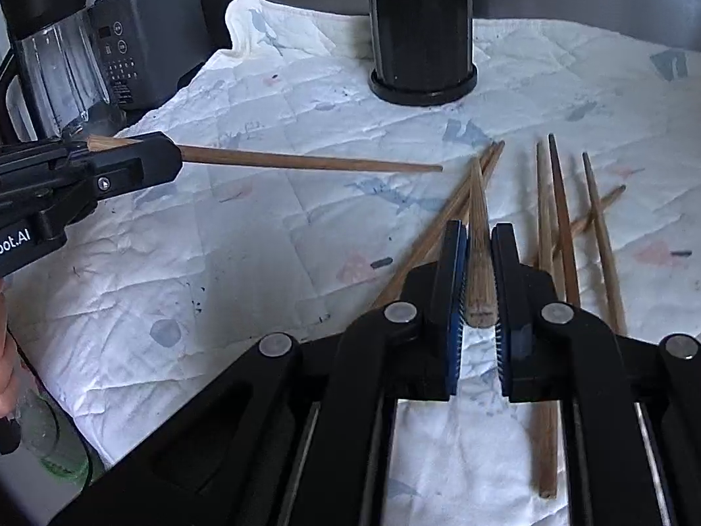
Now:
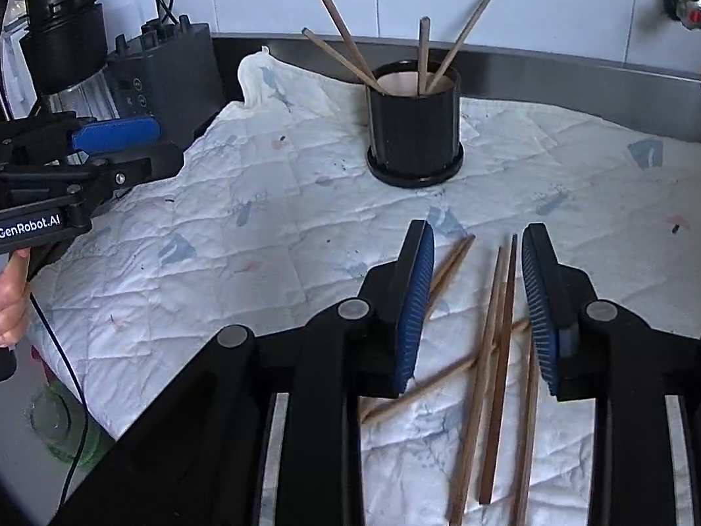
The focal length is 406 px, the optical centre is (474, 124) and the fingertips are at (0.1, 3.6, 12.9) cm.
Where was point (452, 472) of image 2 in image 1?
[530, 419]
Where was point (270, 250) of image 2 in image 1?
[263, 175]
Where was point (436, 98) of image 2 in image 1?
out of view
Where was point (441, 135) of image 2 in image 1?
[454, 48]
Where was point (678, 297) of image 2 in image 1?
out of view
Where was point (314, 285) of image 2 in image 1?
[318, 206]
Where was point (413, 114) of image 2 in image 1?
[425, 23]
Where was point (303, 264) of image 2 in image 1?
[303, 186]
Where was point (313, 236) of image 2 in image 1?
[315, 157]
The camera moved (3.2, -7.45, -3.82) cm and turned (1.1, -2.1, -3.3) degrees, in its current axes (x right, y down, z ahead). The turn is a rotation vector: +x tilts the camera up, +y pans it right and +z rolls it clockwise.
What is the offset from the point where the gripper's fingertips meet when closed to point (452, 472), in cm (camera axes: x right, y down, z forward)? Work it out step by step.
In image 1: (530, 419)
Lens distortion: too large to triangulate
Depth ≈ 16.2 cm
Right of the camera ≈ -1.2 cm
Down from the camera ≈ 19.2 cm
Offset = (right, down, depth) - fingertips = (-1.2, 19.2, 16.2) - (0.1, 3.6, 12.9) = (-1.3, 15.6, 3.3) cm
Would the fingertips close on that exact spot? no
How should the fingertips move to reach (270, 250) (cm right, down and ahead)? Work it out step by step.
In image 1: (263, 175)
Lens distortion: too large to triangulate
Depth ≈ 30.3 cm
Right of the camera ≈ -17.5 cm
Down from the camera ≈ 10.7 cm
Offset = (right, down, depth) - fingertips = (-17.5, 10.7, 30.3) - (0.1, 3.6, 12.9) = (-17.6, 7.1, 17.4) cm
Would the fingertips close on that exact spot? no
